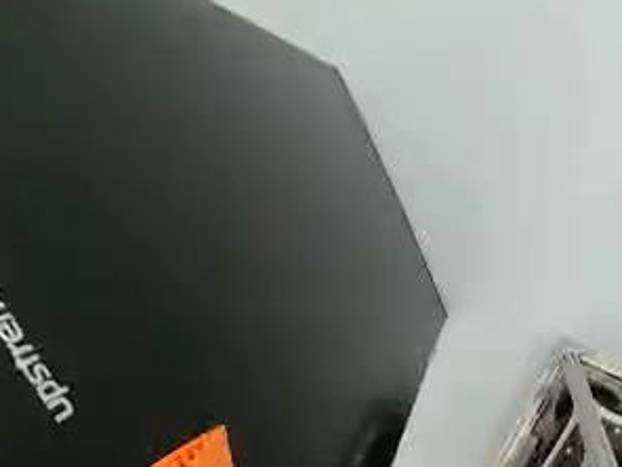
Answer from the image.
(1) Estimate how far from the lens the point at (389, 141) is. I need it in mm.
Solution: 902 millimeters
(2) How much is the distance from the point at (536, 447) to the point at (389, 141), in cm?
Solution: 60.4 centimeters
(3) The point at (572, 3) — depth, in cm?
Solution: 77.7 centimeters
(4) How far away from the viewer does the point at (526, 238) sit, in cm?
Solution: 83.5 centimeters
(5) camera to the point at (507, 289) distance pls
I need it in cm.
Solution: 85.5 centimeters
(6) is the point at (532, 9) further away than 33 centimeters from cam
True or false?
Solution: true
